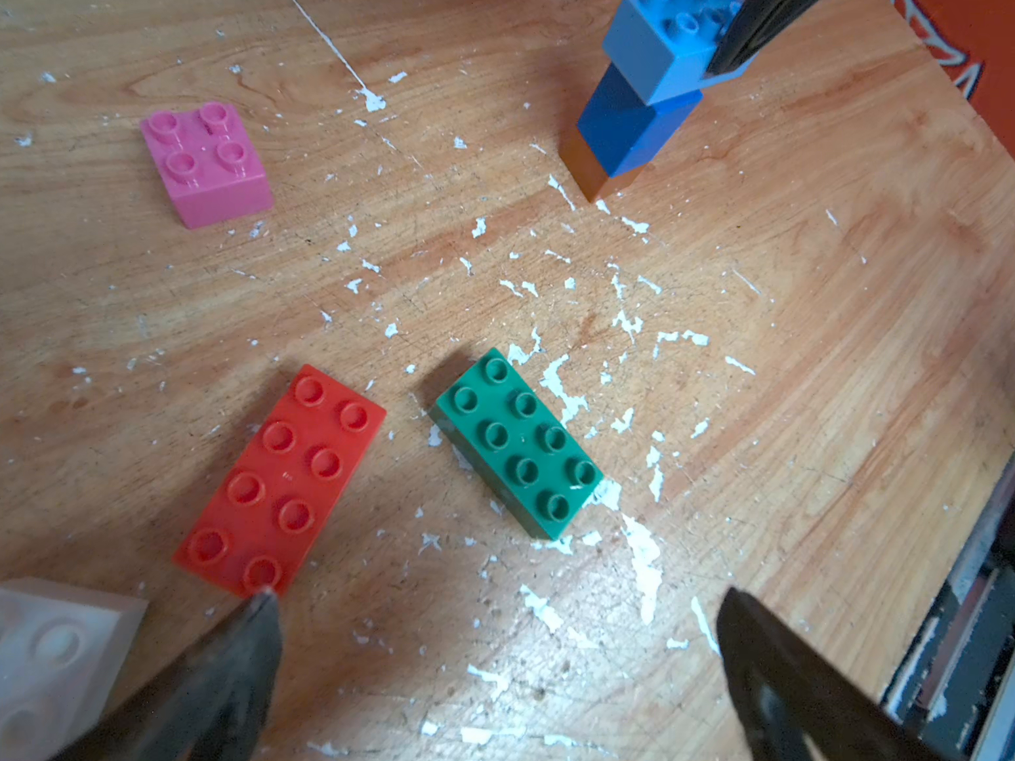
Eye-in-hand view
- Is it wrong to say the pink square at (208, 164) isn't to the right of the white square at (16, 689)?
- yes
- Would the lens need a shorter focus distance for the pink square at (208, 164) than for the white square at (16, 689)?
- no
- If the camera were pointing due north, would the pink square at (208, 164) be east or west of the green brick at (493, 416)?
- west
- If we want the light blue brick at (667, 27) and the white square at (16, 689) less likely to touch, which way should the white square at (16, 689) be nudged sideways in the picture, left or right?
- left
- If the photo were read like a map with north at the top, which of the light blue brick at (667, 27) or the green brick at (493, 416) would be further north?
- the light blue brick
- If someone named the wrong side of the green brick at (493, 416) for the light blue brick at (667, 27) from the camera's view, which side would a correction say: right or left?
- right
